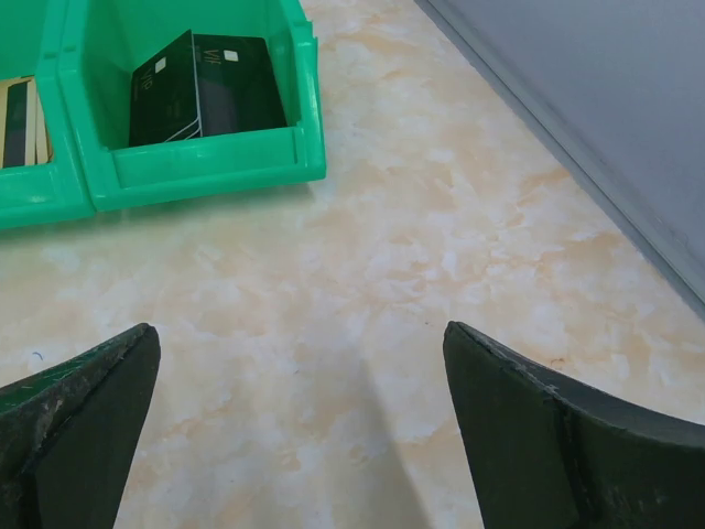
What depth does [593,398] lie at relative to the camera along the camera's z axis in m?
0.09

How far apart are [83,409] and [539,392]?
9.2 cm

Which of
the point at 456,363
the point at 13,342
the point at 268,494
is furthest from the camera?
the point at 13,342

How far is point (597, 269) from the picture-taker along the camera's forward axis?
261 mm

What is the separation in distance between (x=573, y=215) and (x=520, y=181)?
3.6cm

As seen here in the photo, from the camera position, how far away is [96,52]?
0.24m

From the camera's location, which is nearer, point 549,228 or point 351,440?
point 351,440

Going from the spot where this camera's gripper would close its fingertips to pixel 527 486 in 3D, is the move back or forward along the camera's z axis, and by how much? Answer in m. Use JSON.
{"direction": "back", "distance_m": 0.052}

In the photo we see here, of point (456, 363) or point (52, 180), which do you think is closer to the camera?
point (456, 363)

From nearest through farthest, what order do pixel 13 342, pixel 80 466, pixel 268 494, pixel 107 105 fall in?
pixel 80 466 < pixel 268 494 < pixel 13 342 < pixel 107 105

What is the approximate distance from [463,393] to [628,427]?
61 mm

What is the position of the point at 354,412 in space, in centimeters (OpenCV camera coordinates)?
(0.0, 6.5, 21.0)

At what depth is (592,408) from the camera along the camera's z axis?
0.284 feet

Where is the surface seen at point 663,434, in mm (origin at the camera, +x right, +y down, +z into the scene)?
(44, 24, 70)

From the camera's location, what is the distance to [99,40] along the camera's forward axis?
25.0cm

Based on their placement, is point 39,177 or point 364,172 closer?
point 39,177

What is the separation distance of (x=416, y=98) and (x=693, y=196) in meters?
0.17

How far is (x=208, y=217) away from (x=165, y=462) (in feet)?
0.43

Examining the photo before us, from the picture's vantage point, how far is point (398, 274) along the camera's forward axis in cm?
25.2

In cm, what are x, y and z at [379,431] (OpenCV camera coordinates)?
(1.1, 7.2, 20.6)

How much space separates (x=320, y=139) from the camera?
0.806ft

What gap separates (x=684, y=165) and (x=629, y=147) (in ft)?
0.11

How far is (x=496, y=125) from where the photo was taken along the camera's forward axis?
12.67 inches

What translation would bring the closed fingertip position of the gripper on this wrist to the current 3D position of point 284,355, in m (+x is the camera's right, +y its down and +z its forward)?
(-0.016, 0.021, 0.075)

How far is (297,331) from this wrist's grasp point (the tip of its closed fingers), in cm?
8.4

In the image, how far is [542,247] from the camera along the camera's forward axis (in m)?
0.27

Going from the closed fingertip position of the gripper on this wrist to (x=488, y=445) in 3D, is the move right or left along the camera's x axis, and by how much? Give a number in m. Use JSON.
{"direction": "right", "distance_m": 0.048}
